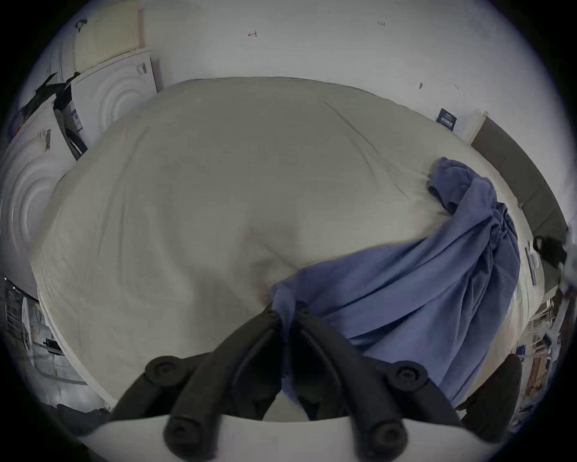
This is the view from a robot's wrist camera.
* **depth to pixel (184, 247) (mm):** 132
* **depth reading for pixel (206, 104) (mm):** 315
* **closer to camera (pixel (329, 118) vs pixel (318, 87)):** pixel (329, 118)
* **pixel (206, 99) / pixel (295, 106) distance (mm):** 264
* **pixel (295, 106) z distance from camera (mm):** 312
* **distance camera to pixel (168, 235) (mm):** 136
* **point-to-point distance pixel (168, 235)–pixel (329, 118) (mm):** 339
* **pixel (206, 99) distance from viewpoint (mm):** 346
